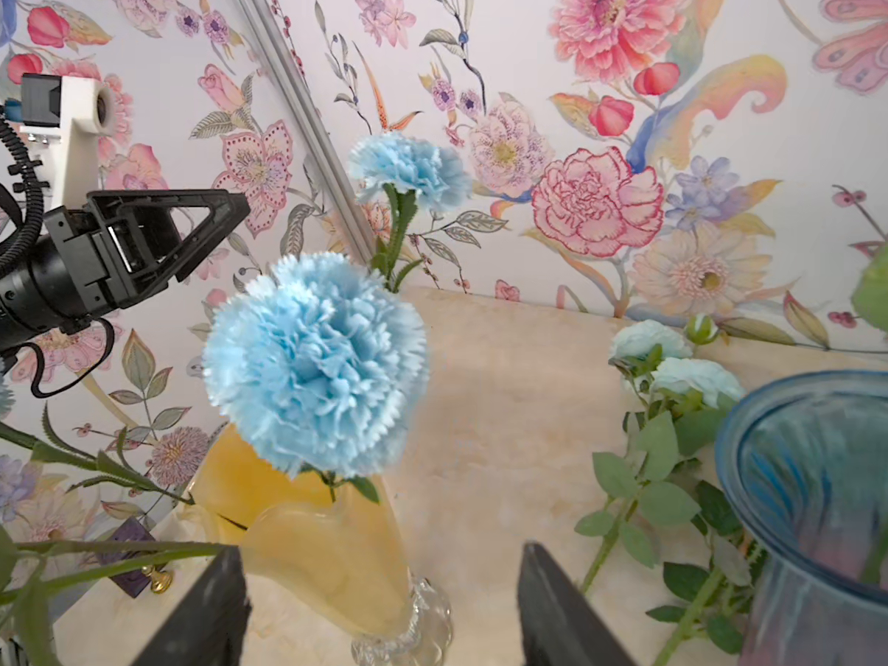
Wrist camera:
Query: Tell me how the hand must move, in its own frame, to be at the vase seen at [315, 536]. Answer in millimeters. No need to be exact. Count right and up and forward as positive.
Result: [-41, -167, +147]
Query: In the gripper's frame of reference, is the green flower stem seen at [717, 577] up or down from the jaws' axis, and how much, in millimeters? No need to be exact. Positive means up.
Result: -226
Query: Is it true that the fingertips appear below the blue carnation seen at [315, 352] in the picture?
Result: yes
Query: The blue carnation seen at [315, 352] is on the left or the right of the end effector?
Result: left
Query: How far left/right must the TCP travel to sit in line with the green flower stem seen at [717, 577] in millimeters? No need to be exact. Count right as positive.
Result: +233
